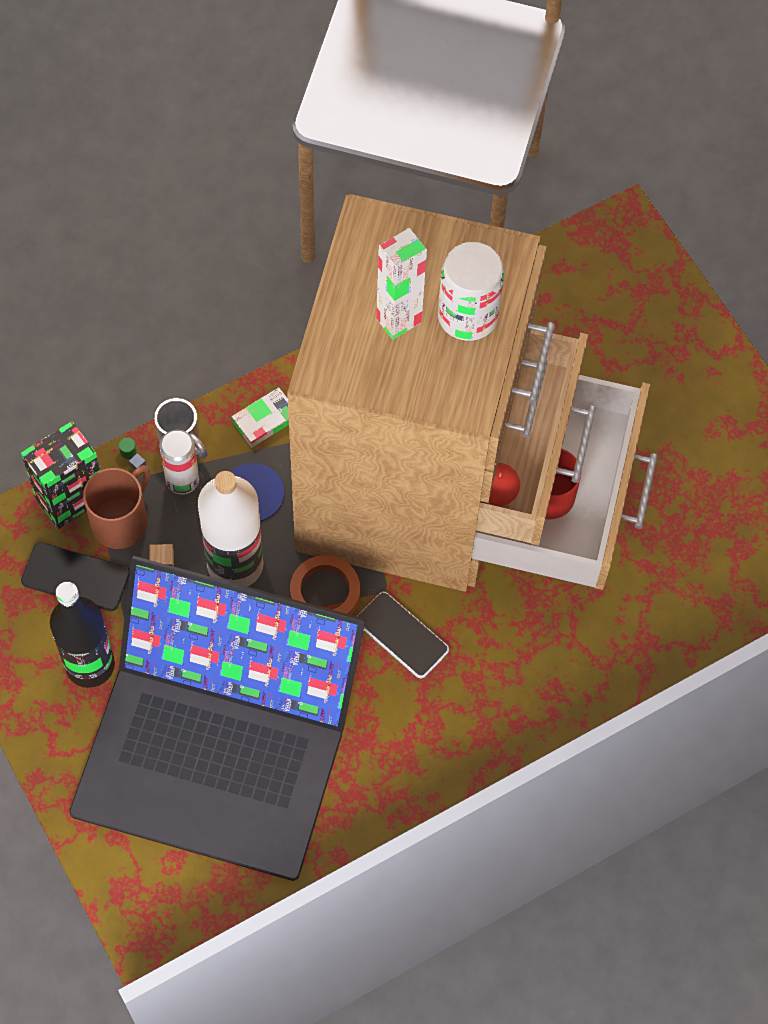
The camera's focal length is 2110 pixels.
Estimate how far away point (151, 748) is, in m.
3.16
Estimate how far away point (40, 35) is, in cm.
456.3
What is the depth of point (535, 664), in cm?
323.8
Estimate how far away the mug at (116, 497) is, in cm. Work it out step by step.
Real span ≈ 12.8 cm
Endpoints: (116, 468), (116, 548)
Apparent span = 548 - 468 = 80 px
Distance from the camera = focal length · real span / apparent span = 2110 · 12.8 / 80 = 337.6 cm
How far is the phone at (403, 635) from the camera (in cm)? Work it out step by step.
Real span ≈ 14.2 cm
Endpoints: (368, 604), (436, 664)
Apparent span = √((436 - 368)² + (664 - 604)²) = 91 px
Distance from the camera = focal length · real span / apparent span = 2110 · 14.2 / 91 = 329.3 cm
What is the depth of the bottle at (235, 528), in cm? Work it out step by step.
Real span ≈ 8.3 cm
Endpoints: (202, 531), (259, 526)
Apparent span = √((259 - 202)² + (531 - 526)²) = 57 px
Distance from the camera = focal length · real span / apparent span = 2110 · 8.3 / 57 = 307.2 cm
